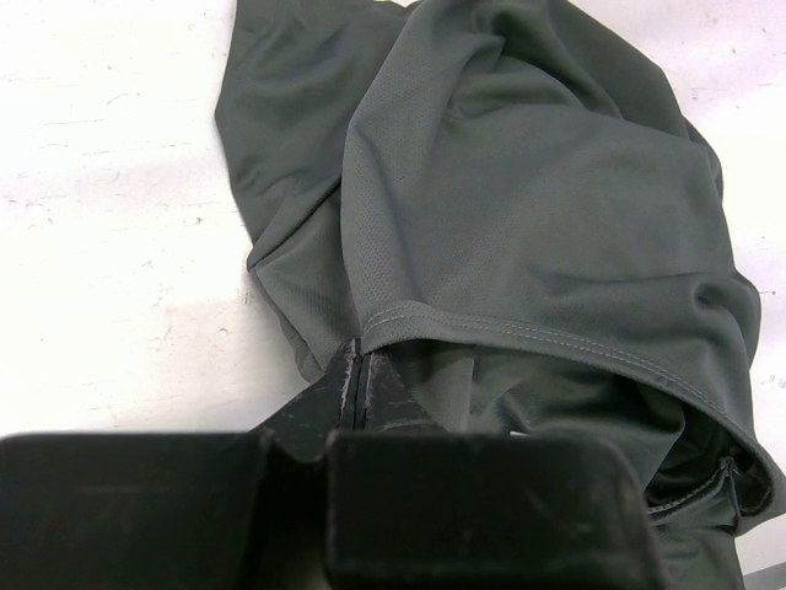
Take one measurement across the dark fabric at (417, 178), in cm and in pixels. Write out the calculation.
Real size ≈ 28.9 cm
Edge pixels: (227, 71), (748, 366)
Apparent size = √((748 − 227)² + (366 − 71)²) = 599 px
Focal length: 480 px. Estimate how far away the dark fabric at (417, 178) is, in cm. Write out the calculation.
Depth = focal length × real size / apparent size = 480 × 28.9 / 599 = 23.2 cm
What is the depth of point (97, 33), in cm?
23.5
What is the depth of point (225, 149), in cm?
23.9
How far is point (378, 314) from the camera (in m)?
0.16
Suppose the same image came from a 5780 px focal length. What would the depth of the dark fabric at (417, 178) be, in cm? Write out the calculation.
Depth = focal length × real size / apparent size = 5780 × 28.9 / 599 = 278.9 cm
